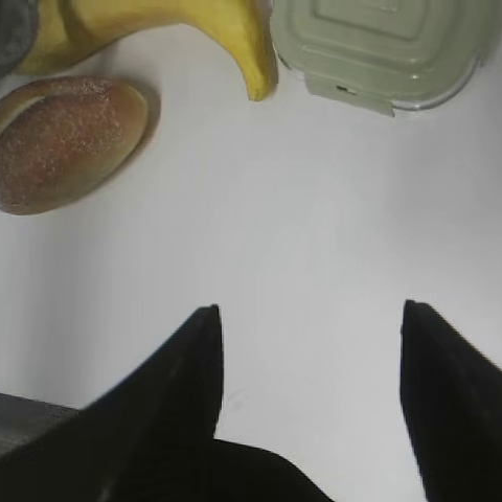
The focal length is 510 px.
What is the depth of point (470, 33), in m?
0.226
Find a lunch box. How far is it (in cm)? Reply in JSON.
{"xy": [391, 46], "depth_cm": 23.2}
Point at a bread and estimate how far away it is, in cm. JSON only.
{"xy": [62, 140], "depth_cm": 28.8}
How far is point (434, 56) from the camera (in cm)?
22.7
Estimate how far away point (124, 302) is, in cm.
33.9
